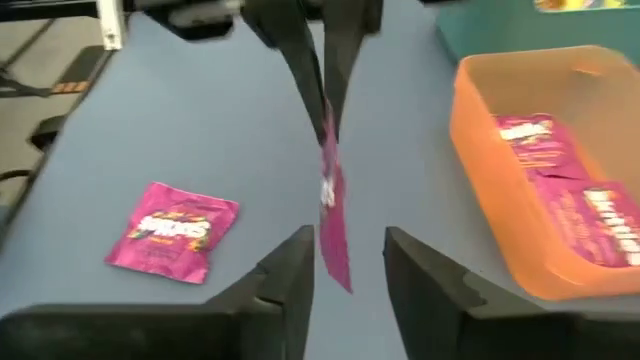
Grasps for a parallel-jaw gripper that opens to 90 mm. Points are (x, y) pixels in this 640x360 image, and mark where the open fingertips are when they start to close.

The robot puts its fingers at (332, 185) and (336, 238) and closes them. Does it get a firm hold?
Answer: No

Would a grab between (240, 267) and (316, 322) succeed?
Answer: No

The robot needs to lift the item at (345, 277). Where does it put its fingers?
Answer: [[300, 219], [362, 213]]

